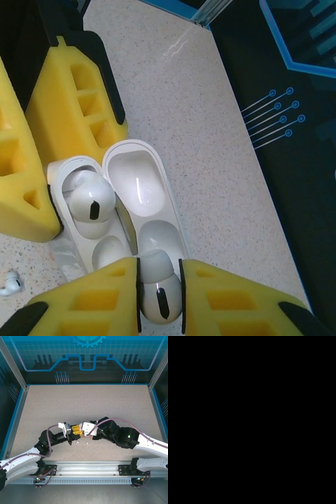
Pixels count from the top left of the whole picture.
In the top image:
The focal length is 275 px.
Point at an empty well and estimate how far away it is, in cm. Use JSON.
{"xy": [108, 253], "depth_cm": 9.5}
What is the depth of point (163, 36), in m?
0.641
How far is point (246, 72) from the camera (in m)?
0.743
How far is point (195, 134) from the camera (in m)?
0.582
